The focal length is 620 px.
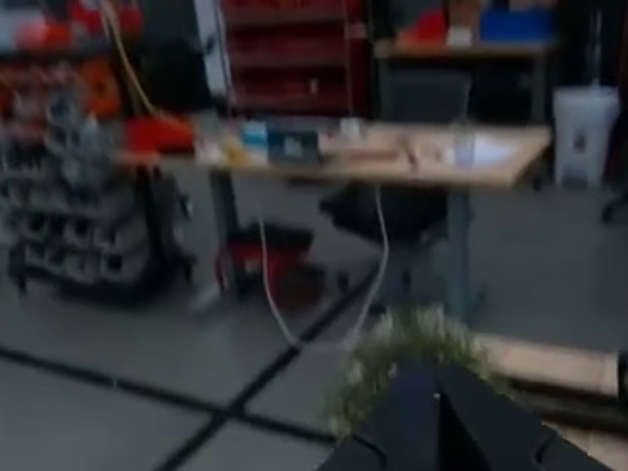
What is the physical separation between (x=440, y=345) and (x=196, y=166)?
230.5cm

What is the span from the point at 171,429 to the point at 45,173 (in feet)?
5.55

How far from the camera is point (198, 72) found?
11.783 ft

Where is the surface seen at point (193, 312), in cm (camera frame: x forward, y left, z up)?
(323.2, 60.8, -39.7)

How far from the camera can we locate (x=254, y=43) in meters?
4.93

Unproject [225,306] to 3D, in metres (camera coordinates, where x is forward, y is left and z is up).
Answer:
(3.262, 0.448, -0.372)

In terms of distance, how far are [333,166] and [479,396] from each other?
232.8cm

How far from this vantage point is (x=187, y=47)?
138.17 inches

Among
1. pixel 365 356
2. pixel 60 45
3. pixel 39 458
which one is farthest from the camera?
pixel 60 45

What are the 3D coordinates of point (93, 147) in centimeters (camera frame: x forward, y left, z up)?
(315.3, 105.2, 41.8)

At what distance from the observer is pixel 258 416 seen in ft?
7.67

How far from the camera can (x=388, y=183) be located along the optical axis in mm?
2274

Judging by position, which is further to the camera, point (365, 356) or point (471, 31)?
point (471, 31)

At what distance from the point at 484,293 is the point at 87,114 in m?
2.10

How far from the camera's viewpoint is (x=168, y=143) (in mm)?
3013

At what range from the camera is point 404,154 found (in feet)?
8.03

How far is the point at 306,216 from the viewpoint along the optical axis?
3.76m

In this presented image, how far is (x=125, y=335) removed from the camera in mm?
3084

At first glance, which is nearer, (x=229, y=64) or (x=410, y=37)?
(x=410, y=37)

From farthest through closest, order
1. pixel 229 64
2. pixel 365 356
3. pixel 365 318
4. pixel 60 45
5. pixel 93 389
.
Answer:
pixel 229 64
pixel 60 45
pixel 365 318
pixel 93 389
pixel 365 356

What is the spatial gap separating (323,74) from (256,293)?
86.20 inches

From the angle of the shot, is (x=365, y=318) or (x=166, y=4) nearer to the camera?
(x=365, y=318)

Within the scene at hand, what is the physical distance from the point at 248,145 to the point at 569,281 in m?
1.69
